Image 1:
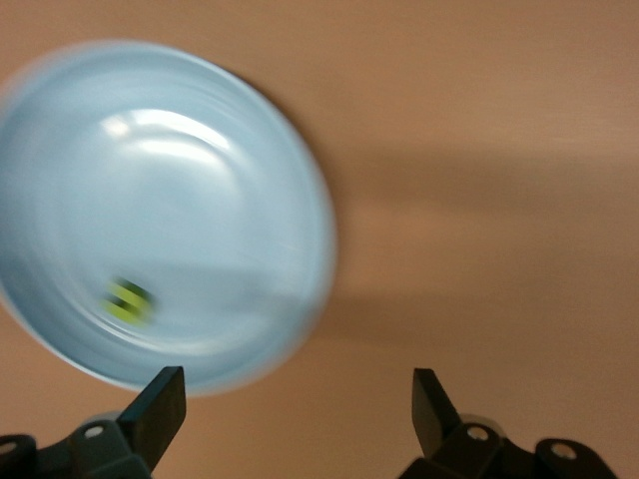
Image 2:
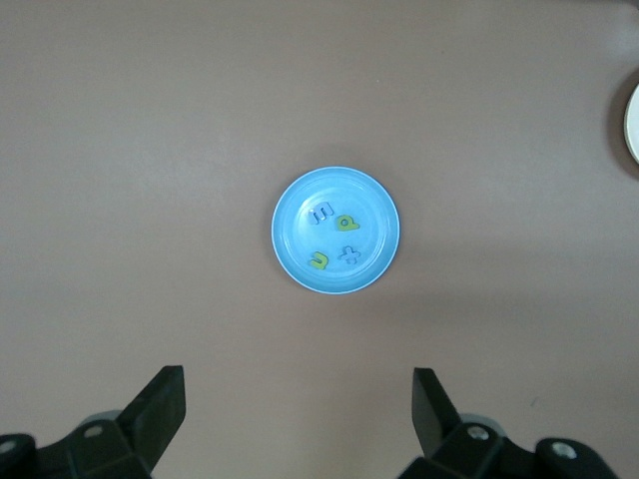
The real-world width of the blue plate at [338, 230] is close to 0.202 m.
